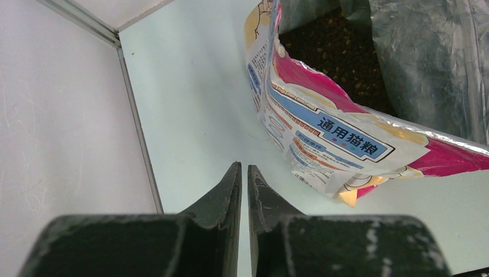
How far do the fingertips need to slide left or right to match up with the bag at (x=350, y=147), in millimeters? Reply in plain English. Seen from the wrist camera, the bag at (x=350, y=147) is offset from the fingertips by 90 millimeters right.
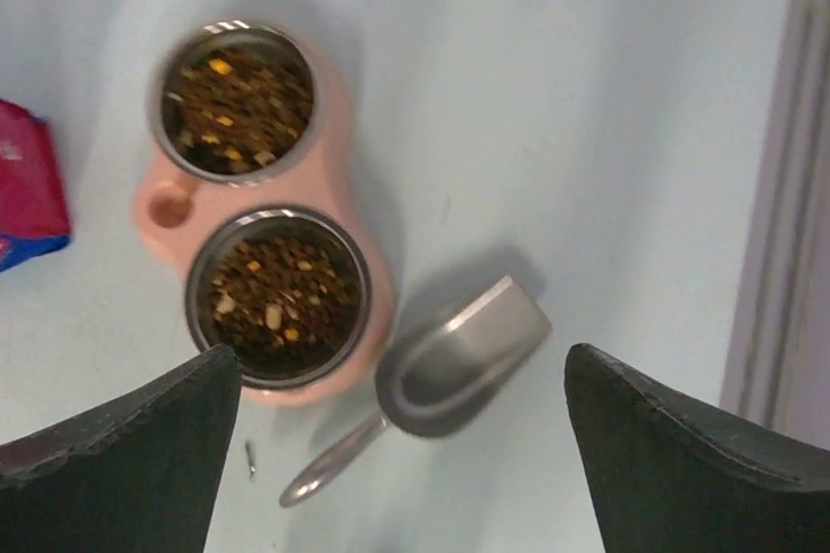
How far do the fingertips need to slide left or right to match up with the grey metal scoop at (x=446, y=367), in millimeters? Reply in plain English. Seen from the wrist camera, the grey metal scoop at (x=446, y=367) is offset from the fingertips by 33 millimeters right.
